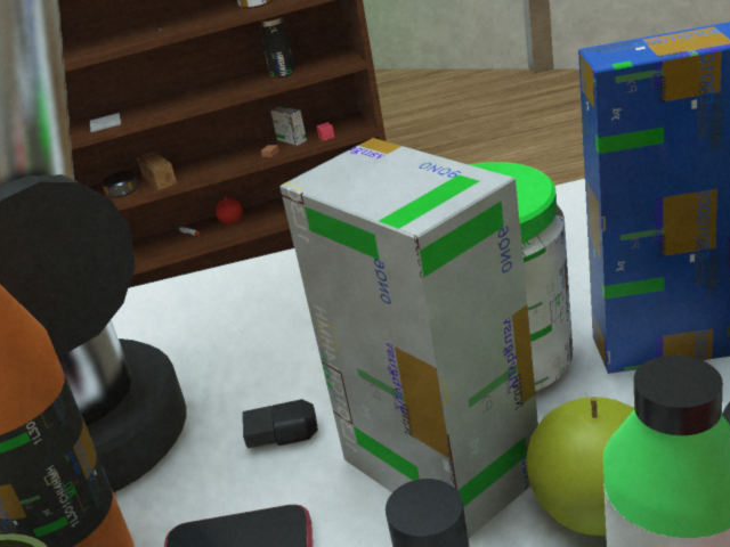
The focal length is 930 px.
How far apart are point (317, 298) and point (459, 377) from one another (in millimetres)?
84

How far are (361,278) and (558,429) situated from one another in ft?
0.378

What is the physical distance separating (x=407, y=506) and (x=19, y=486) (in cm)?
17.5

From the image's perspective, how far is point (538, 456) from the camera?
43.3cm

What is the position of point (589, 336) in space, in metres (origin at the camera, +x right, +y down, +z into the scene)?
(0.138, 0.039, 0.580)

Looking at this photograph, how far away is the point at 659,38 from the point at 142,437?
0.351 metres

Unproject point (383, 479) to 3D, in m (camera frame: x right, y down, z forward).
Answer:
(0.010, 0.109, 0.491)

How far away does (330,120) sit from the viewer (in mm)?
2418

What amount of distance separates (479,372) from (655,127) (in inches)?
6.15

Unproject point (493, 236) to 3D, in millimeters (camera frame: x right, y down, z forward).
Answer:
(55, -16, 398)

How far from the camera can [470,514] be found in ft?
1.479

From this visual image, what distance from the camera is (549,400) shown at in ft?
1.755

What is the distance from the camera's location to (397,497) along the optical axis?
401 mm

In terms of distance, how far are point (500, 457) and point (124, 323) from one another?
34.1 centimetres

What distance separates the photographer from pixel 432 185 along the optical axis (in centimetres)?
40.3

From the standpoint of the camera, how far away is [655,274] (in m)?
0.512

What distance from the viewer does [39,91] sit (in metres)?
0.452

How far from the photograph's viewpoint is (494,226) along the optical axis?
15.63 inches
